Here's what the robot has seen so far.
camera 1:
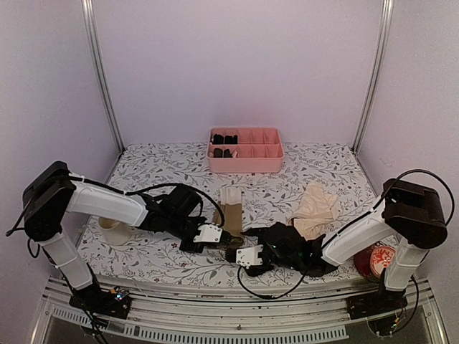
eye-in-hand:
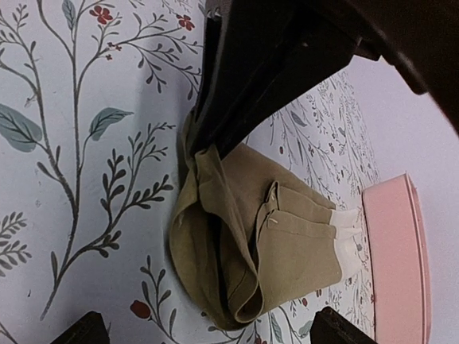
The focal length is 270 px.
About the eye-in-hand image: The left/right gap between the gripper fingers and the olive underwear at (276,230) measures 4.8 cm to the right.
